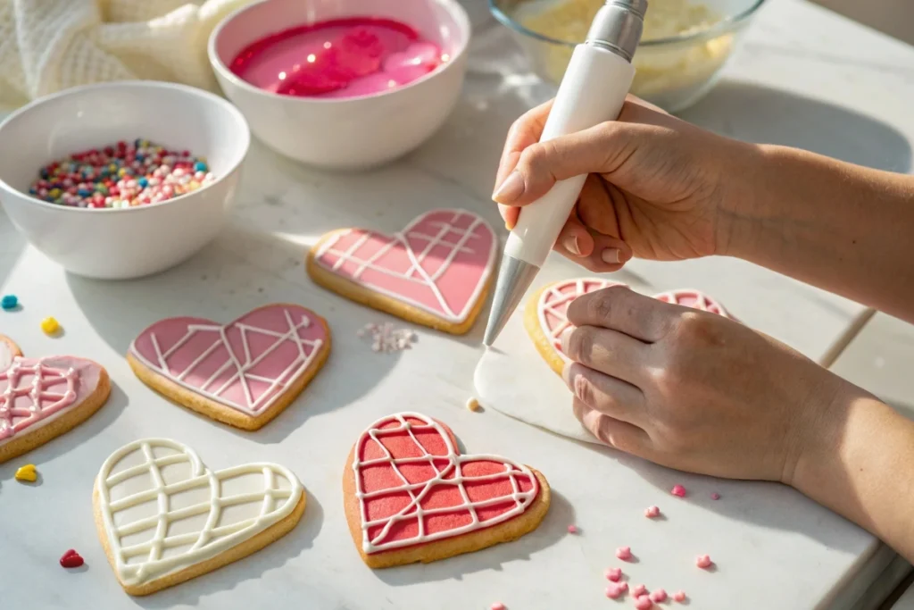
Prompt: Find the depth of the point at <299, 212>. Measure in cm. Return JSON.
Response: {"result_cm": 64.3}

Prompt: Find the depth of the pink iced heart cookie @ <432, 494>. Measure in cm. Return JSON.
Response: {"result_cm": 50.5}

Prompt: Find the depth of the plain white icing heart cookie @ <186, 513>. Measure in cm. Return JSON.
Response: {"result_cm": 50.0}

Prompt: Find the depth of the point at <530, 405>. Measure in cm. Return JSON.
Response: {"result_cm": 54.1}

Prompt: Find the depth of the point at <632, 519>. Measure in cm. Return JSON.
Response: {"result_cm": 50.4}

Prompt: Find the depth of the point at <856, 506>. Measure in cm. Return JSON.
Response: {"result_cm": 49.3}

